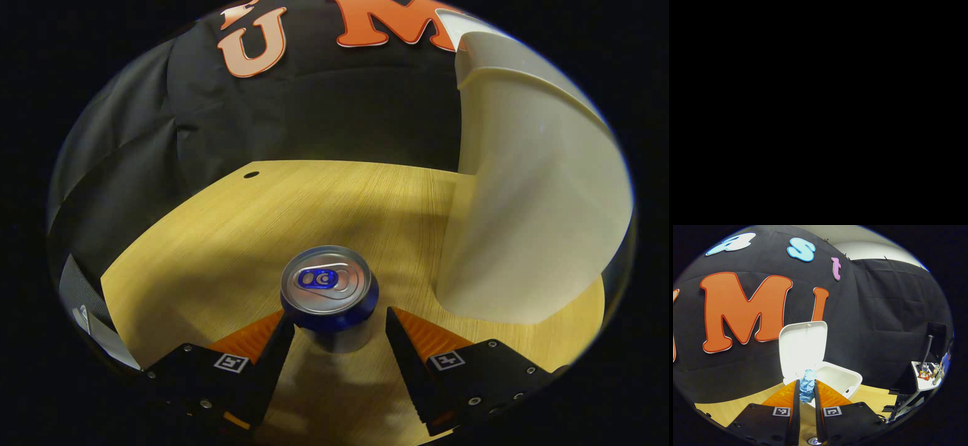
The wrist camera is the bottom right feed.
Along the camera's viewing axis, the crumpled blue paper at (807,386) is 11.6 centimeters out.
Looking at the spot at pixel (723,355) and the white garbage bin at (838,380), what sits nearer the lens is the spot at pixel (723,355).
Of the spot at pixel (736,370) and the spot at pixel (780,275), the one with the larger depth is the spot at pixel (780,275).
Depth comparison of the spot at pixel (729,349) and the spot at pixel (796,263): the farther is the spot at pixel (796,263).
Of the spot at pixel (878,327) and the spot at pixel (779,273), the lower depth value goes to the spot at pixel (779,273).
